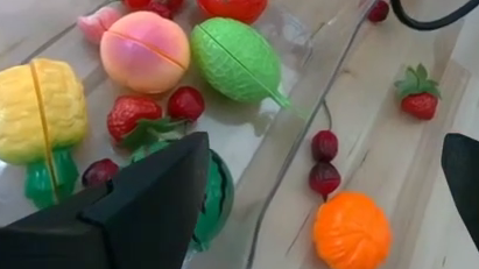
(1) Assuming grippers parked at each side edge of the image and the closer one picks things up, will the left gripper pick up the strawberry at (418, 93)?
Solution: no
(2) If the gripper moves right in the camera's view, relative to the green fruit at (238, 58) is it heading toward it or away from it?
Solution: away from it
(3) If the strawberry at (418, 93) is going to bump into the green fruit at (238, 58) by moving sideways, it has to move which way in the picture, left or right?
Solution: left
